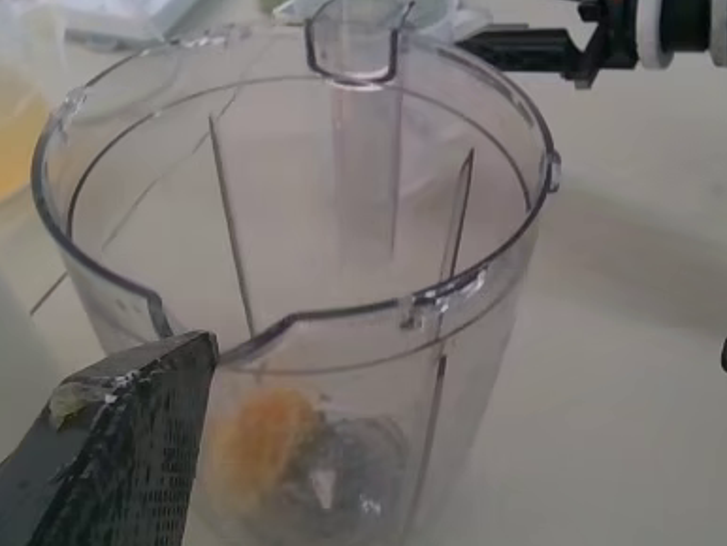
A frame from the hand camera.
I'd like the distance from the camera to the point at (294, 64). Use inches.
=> 9.5 in.
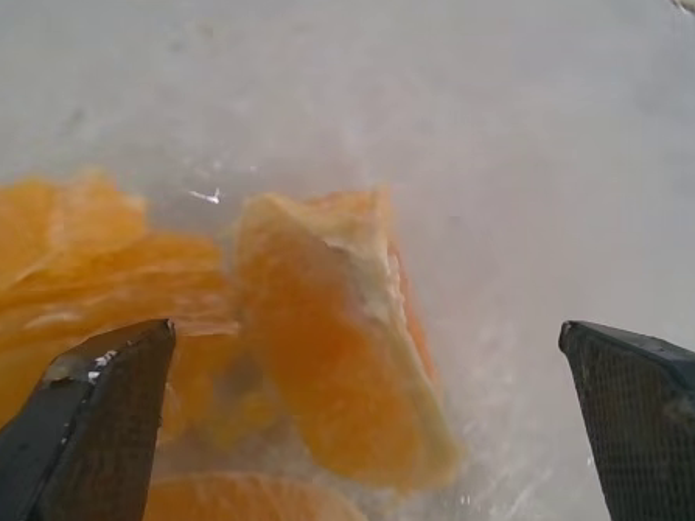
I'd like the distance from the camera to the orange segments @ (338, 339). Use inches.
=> 4.2 in.
